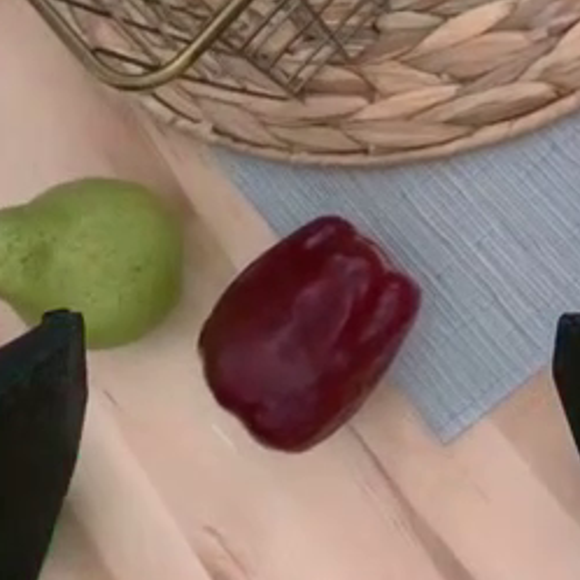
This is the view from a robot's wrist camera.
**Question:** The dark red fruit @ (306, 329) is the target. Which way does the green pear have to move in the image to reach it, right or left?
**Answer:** right

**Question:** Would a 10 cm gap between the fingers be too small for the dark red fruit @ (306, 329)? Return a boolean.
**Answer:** false

